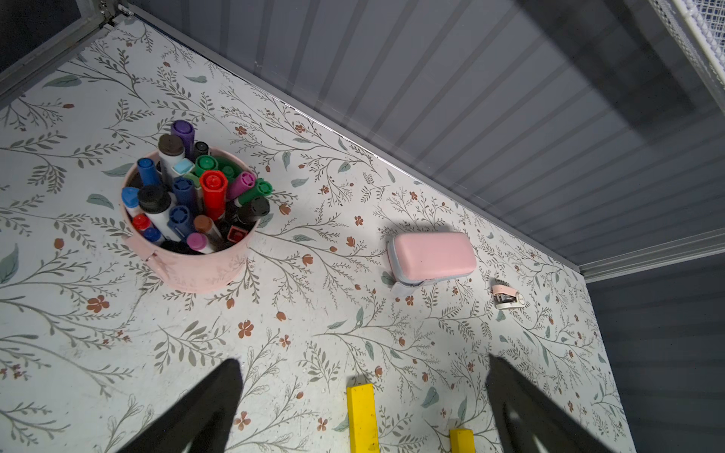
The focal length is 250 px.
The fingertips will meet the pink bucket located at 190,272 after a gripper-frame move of 13.8 centimeters left, 3.4 centimeters down and 10.3 centimeters forward.
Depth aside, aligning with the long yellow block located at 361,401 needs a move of 0.1 centimeters left and 20.7 centimeters down.
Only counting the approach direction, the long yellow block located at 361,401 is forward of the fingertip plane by 11.0 centimeters.
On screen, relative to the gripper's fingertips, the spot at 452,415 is lower.
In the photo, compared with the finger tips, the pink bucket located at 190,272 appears higher.
